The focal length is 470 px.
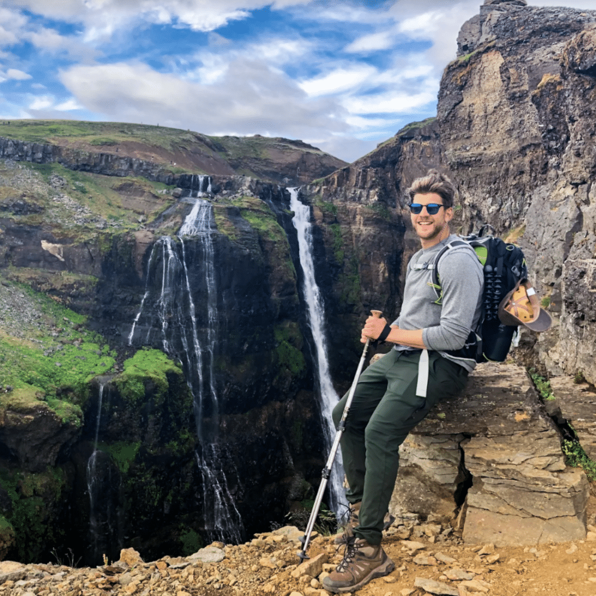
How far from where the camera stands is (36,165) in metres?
31.2

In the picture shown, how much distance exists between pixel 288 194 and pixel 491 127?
16439 millimetres

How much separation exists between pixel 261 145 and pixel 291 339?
29591 millimetres

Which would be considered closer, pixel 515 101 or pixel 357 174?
pixel 515 101

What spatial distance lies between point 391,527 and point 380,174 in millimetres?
36568

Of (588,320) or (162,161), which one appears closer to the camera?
(588,320)

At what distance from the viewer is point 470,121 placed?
26.7 m

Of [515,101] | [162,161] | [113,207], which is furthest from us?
[162,161]

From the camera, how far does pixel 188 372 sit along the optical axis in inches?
940

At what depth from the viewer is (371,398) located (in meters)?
3.97

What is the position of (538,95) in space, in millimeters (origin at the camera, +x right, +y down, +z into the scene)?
(10174, -8595, 19766)

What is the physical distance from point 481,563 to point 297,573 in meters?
1.38

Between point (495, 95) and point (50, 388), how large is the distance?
85.8 feet

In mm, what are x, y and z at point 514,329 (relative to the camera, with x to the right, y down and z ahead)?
(1763, 253, 3793)

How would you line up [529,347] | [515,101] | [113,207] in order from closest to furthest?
1. [529,347]
2. [515,101]
3. [113,207]

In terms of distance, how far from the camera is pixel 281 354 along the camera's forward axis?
91.2 ft

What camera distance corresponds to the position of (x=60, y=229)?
26.1m

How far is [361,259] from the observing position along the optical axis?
35.7 m

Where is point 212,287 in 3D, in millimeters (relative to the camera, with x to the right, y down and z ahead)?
(-4739, -562, 25750)

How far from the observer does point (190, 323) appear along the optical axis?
25.0m

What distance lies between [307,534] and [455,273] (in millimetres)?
2380

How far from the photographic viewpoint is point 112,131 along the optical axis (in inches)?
1590

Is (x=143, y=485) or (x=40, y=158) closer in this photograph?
(x=143, y=485)
